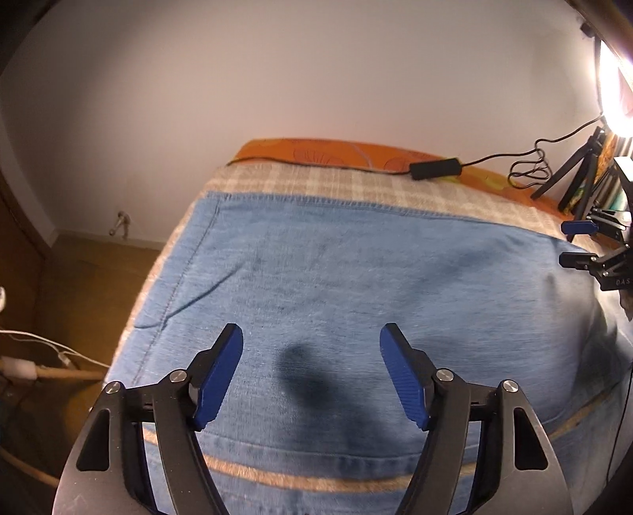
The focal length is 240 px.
pixel 350,407 camera range (cm): 12
lens-to-pixel 448,82 distance (cm): 21
Euclidean distance pixel 350,407 to the plaid blanket located at 317,184 (cm): 21
distance from camera to the plaid blanket located at 317,184 (cm): 25
lens-to-pixel 312,310 distance (cm): 16
farther object (pixel 173,97 | pixel 439,314): pixel 173,97
pixel 440,293 z-depth (cm): 17
distance from camera to pixel 241,289 (cm): 17
